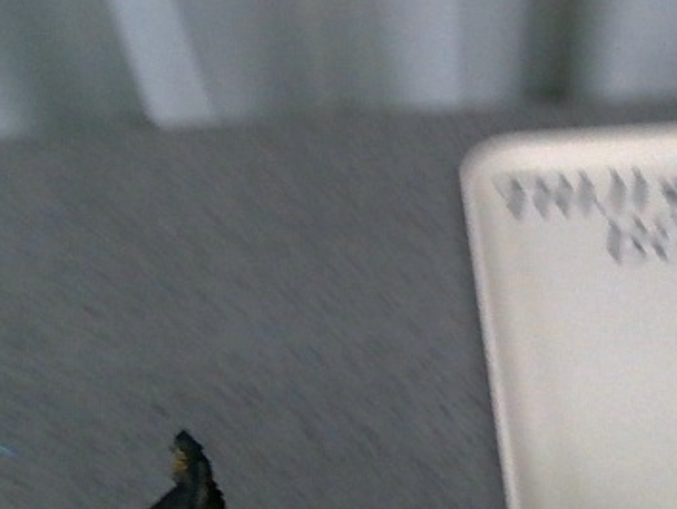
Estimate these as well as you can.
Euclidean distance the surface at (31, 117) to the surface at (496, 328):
13.3 inches
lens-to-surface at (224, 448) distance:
12.2 inches
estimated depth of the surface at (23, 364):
14.3 inches
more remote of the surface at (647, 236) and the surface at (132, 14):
The surface at (132, 14)
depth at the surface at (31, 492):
12.0 inches
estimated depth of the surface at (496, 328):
13.4 inches
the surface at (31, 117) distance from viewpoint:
20.3 inches
